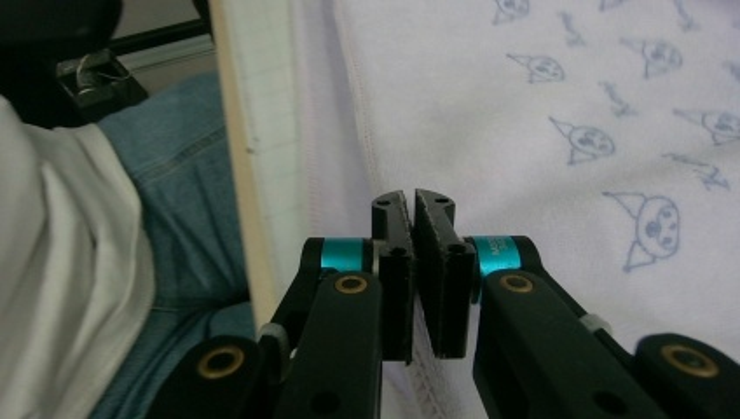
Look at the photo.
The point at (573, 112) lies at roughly 192 millimeters from the camera.
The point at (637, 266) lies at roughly 146 millimeters from the camera.
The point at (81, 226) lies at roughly 240 millimeters from the camera.
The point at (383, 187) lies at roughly 178 millimeters from the camera.
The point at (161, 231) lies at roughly 304 millimeters from the camera.
